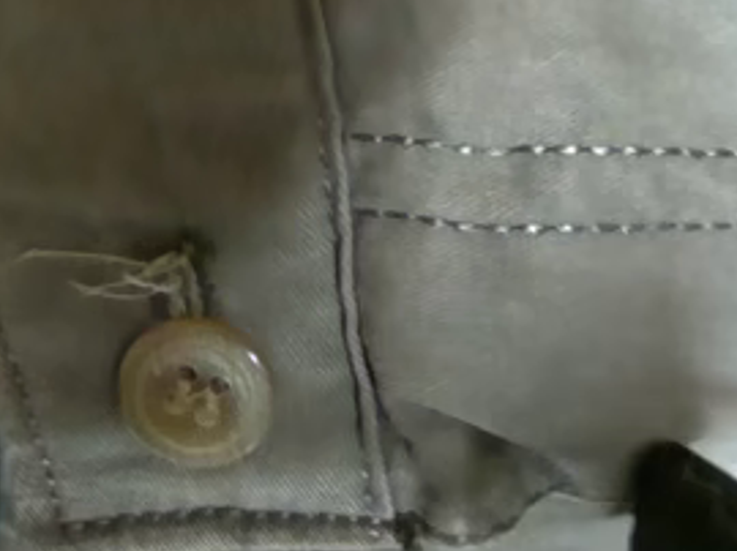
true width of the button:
0.015 metres
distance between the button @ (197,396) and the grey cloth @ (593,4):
0.056 metres
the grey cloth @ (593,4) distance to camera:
0.088 metres
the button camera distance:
0.091 metres
